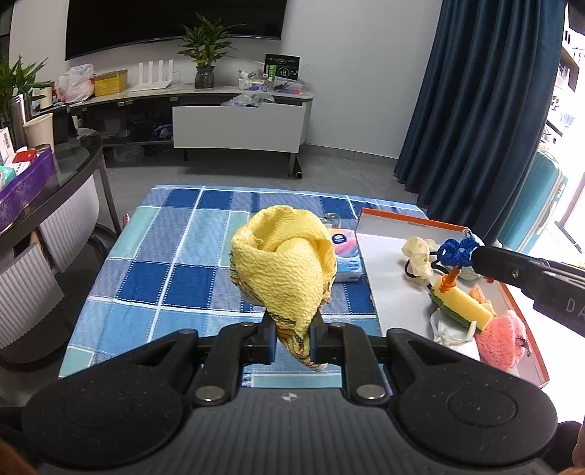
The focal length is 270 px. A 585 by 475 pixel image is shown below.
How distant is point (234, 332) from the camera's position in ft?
0.298

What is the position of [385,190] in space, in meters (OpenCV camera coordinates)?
(0.553, -0.345, 1.522)

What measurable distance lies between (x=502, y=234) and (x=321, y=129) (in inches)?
49.99

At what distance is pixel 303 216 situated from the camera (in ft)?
0.468

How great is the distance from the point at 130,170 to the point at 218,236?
1.275 m

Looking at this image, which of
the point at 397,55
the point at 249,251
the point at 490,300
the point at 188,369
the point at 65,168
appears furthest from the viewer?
the point at 397,55

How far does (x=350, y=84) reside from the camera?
56.03 inches

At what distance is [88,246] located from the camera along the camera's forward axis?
832 mm

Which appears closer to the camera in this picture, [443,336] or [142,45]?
[443,336]

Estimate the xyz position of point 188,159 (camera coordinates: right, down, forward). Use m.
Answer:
(-0.599, -0.524, 1.453)

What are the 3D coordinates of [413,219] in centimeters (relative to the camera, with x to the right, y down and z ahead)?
(20.9, -5.2, 43.4)

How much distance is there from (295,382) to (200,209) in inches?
12.88

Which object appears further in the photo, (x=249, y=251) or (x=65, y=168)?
(x=65, y=168)

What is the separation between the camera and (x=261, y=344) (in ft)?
0.299

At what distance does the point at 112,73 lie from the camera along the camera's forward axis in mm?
1049

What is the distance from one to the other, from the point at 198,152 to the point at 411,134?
132.8 cm

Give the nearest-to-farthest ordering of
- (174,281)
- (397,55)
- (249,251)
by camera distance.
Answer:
1. (249,251)
2. (174,281)
3. (397,55)

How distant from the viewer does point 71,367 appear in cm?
20.0

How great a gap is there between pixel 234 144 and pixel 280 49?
0.672 meters

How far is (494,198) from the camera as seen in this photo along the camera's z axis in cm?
88.4

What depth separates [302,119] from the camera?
3.726 feet

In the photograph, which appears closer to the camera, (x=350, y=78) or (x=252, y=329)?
(x=252, y=329)

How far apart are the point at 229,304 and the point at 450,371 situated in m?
0.278
